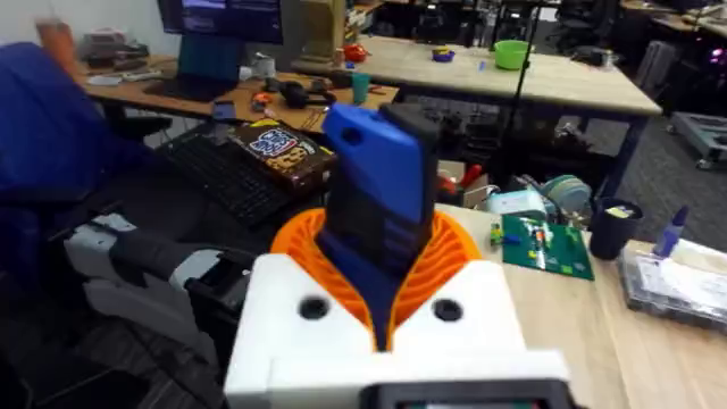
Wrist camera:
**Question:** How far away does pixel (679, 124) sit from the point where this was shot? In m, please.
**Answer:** Approximately 3.65 m.

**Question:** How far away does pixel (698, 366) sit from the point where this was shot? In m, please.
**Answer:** Approximately 0.60 m.

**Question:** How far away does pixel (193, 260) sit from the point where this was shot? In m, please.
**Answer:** Approximately 0.43 m.

